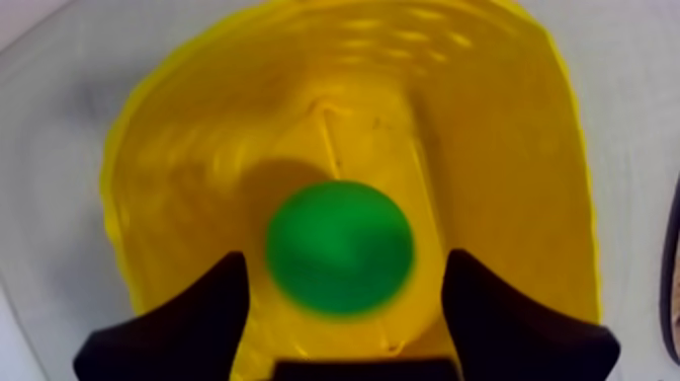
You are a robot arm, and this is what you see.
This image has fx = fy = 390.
In three-dimensional space, how far apart are the spot at pixel <375, 321> and the spot at pixel <465, 45>? Roughly is fine. Answer: 172 millimeters
So how far away from us is the spot at pixel <442, 82> in this picture? Roughly is fine. Answer: 186 millimeters
How far apart are the spot at pixel <97, 318> and the spot at pixel <584, 47> in real space, point to point? Roughly is fine. Answer: 418 millimeters
how far the spot at pixel <442, 82> from the spot at pixel <474, 89>
Roughly is fine. Answer: 19 millimeters
I want to know how far the spot at pixel <56, 100> is from the camera. Roughly is fine. Answer: 231 millimeters
distance from camera to the spot at pixel <465, 45>? Roughly is fine. Answer: 156 millimeters
closer to camera: the spot at pixel <375, 321> or the spot at pixel <474, 89>? Answer: the spot at pixel <474, 89>
